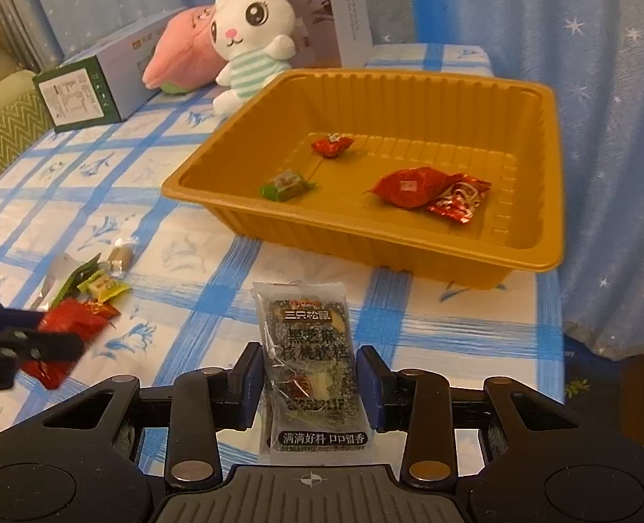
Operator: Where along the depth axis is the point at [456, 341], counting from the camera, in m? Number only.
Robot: 0.239
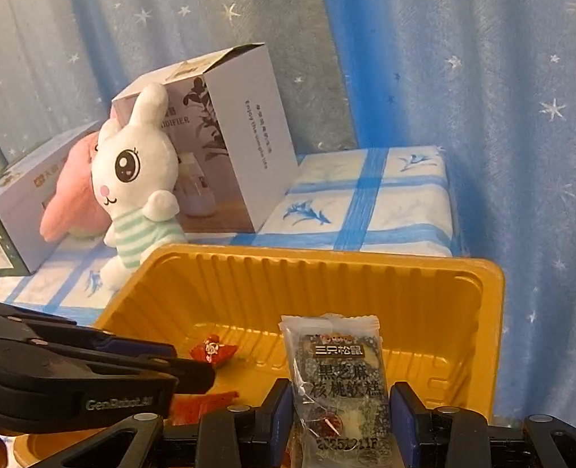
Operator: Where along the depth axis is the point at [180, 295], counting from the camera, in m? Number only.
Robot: 0.351
